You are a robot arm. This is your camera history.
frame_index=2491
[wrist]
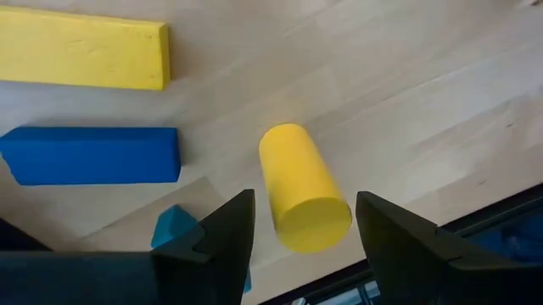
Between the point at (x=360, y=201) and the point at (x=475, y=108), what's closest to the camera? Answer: point at (x=360, y=201)
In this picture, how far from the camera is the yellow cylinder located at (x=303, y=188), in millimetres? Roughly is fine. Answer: 97
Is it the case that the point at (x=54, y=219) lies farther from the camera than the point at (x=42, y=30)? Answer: Yep
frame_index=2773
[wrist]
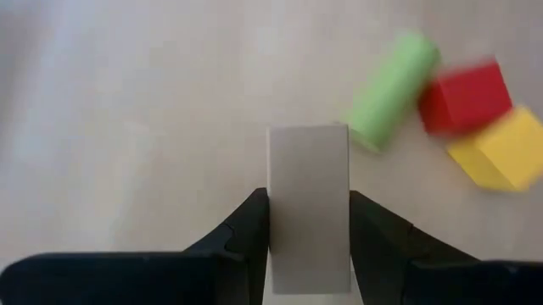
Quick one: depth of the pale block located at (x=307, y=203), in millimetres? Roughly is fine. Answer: 94
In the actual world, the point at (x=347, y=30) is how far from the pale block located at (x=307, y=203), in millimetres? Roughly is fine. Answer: 132
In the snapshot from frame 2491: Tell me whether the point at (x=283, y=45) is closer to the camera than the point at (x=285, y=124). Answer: Yep
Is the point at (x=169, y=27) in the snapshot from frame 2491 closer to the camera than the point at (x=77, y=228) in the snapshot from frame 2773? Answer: Yep
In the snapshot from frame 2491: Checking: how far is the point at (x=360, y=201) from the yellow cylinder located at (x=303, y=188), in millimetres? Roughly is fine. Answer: 22
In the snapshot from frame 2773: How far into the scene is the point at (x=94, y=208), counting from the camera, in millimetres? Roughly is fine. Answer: 184
